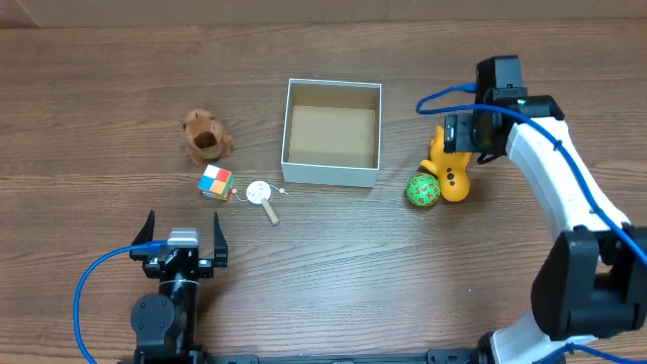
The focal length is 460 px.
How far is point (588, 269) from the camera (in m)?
0.441
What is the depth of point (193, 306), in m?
0.683
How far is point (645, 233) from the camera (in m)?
0.443
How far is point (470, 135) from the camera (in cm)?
77.6
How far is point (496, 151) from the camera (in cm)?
77.2
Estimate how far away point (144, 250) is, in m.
0.684
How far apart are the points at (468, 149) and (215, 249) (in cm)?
44.4
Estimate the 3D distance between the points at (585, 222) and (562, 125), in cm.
15.6
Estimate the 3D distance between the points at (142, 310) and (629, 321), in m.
0.555
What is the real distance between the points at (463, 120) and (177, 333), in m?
0.553
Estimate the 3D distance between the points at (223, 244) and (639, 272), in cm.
53.4
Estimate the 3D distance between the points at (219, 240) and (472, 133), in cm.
44.2
